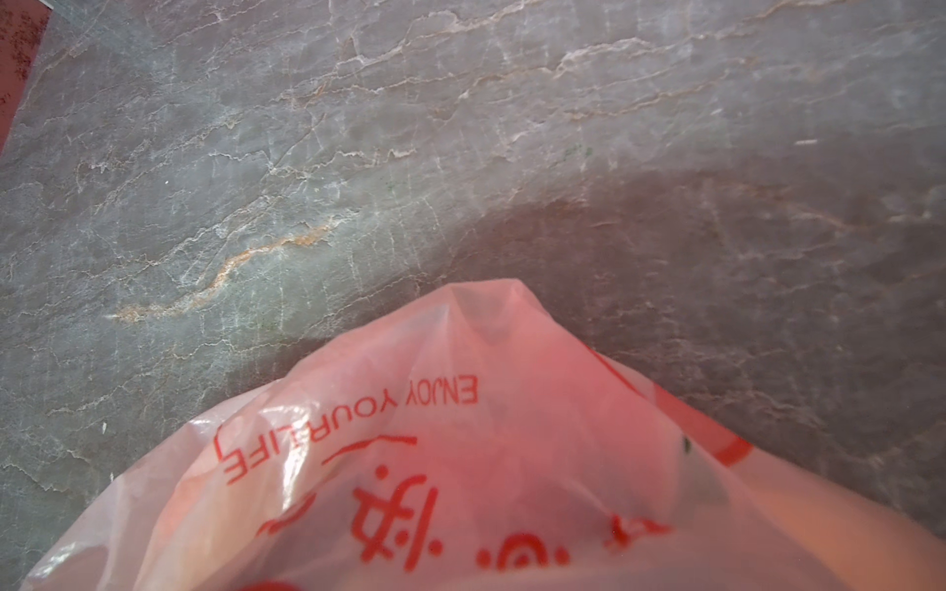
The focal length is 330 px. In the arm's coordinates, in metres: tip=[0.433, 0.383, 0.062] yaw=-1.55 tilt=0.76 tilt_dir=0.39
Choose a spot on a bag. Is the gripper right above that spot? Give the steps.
Bag: pixel (346, 485)
Going straight down, the gripper lands at: (499, 444)
Gap right in the picture: about -0.023 m
Gap up in the picture: about 0.001 m
Picture right, in the arm's axes = (cos(yaw), sin(yaw)) = (cos(-1.55), sin(-1.55)) = (0.021, -1.000)
Picture up, in the arm's axes = (-sin(yaw), cos(yaw)) = (1.000, 0.021)
Move = gap right * picture right + gap up * picture up = -0.023 * (0.021, -1.000) + 0.001 * (1.000, 0.021) = (0.001, 0.023) m
Goal = tip + move = (0.433, 0.383) + (0.001, 0.023) = (0.434, 0.406) m
Distance to move = sqrt(0.001^2 + 0.023^2) = 0.023 m
Lined up (within 0.02 m)? 0.023 >= 0.02, so no
